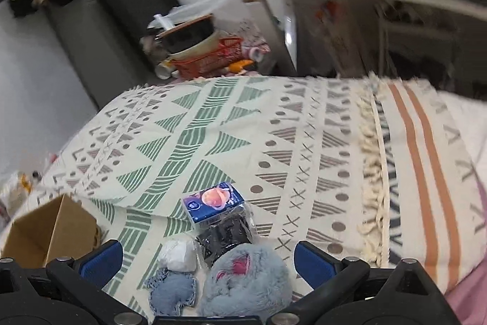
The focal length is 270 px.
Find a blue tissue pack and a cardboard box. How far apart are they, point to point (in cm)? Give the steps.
Blue tissue pack: pixel (204, 205), depth ≈ 34.0 cm
Cardboard box: pixel (59, 228), depth ≈ 31.4 cm
Difference in the image plane ≈ 19.6 cm
Depth difference = 34.0 − 31.4 = 2.6 cm
Total distance = √(difference in the image plane² + depth difference²) = √(19.6² + 2.6²) = 19.8 cm
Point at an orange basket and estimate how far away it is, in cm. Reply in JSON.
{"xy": [228, 53], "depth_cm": 68.2}
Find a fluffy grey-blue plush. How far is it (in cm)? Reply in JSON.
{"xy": [262, 291], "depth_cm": 21.3}
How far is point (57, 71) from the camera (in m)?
1.41
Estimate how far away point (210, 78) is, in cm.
66.4
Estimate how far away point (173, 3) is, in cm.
91.6
